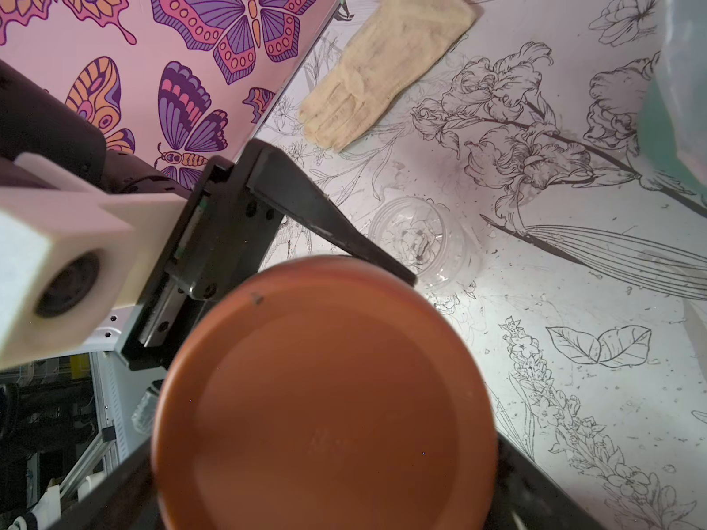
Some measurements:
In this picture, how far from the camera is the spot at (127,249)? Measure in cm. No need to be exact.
8
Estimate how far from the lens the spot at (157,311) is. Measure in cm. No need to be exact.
13
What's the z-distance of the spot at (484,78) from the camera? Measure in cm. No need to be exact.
35
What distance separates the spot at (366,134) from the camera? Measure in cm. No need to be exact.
42
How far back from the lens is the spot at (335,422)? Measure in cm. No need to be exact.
7
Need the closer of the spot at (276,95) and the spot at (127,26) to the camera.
spot at (127,26)
